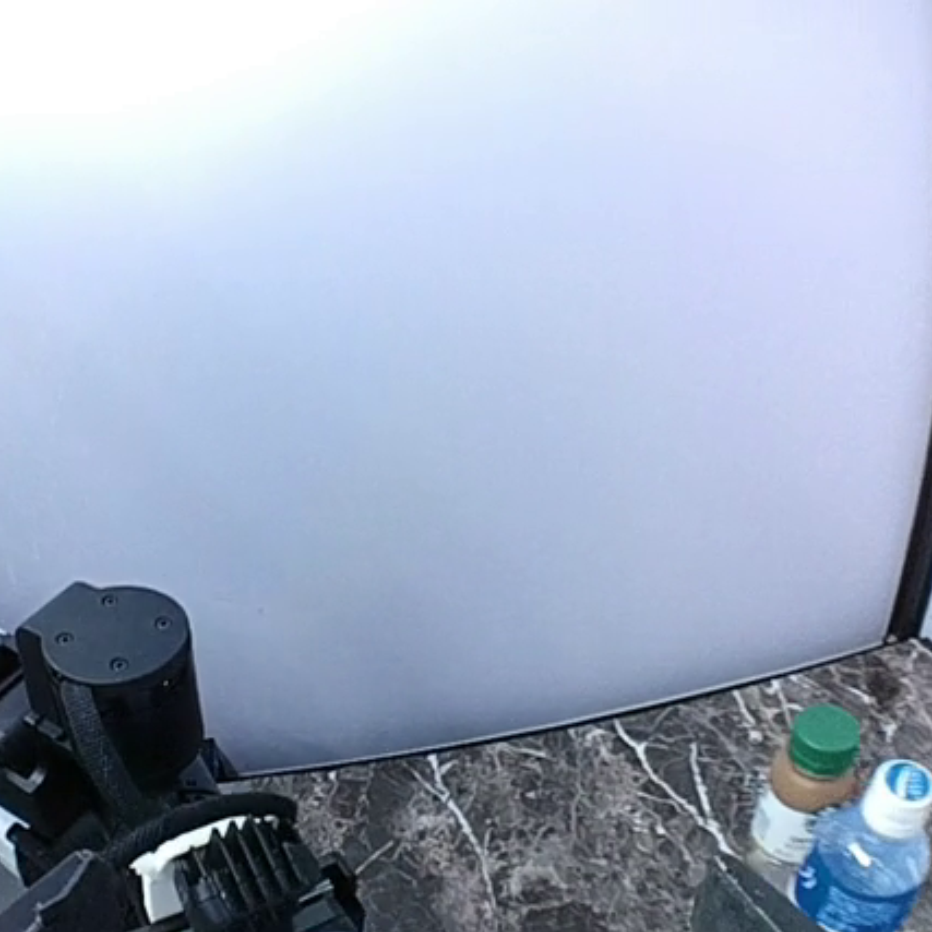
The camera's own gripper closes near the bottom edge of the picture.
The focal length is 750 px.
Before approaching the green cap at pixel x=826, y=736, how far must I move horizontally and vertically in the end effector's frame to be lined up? right by 22.7 centimetres and down by 16.5 centimetres
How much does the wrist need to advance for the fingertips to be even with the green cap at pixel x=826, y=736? about 20.4 centimetres
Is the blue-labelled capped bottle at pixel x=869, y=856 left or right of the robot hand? right
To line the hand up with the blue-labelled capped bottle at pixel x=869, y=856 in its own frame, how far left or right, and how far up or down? right by 21.3 centimetres and down by 16.7 centimetres
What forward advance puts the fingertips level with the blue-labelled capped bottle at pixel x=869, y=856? about 12.0 centimetres
